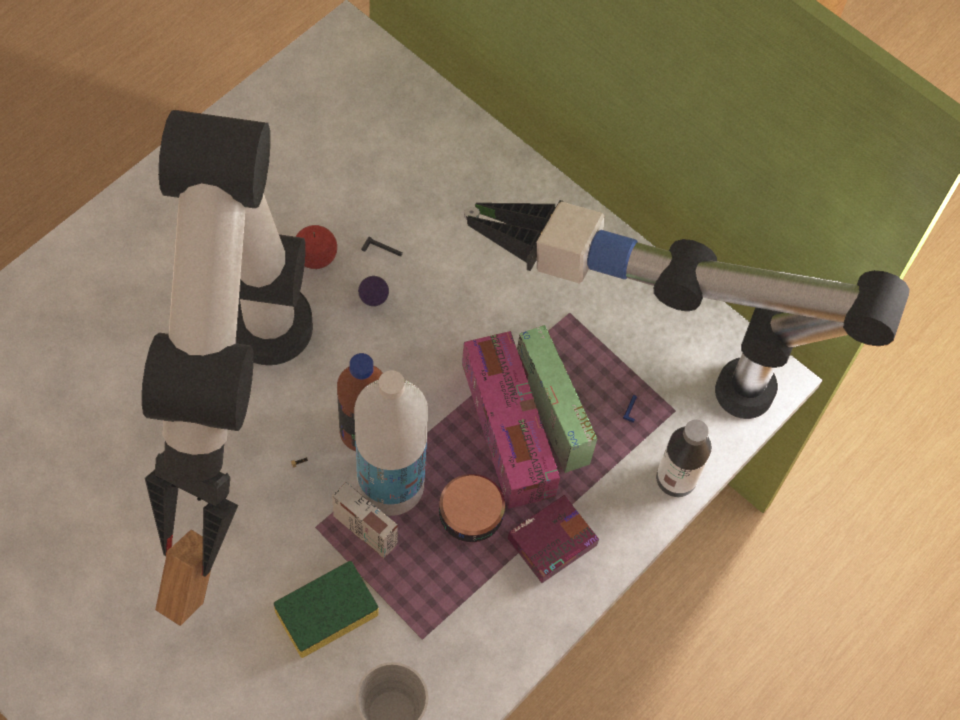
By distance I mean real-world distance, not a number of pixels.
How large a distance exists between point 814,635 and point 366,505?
100.7cm

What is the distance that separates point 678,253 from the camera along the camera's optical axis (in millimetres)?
2011

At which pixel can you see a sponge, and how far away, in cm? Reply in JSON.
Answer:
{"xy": [326, 609], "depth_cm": 201.8}

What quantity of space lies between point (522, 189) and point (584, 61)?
0.216 m

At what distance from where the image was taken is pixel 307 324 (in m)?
2.195

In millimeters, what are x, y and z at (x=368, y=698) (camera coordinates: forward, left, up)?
(1978, 137, -415)

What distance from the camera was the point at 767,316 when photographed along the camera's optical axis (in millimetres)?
2040

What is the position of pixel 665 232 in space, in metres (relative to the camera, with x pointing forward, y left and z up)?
(2.397, -0.275, 0.189)

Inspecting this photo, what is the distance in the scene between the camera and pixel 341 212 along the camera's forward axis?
7.607ft

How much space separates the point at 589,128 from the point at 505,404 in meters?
0.477

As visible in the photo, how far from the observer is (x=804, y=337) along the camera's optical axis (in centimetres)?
199.6

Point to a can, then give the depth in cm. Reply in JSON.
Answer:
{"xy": [471, 508], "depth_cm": 208.6}

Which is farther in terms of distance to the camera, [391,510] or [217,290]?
[391,510]

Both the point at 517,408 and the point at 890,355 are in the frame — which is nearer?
the point at 517,408

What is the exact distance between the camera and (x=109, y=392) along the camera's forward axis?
2.173 meters

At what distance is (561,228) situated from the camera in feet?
6.716

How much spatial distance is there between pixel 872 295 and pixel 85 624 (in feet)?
3.441

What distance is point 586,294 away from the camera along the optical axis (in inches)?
89.74

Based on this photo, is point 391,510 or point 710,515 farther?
point 710,515
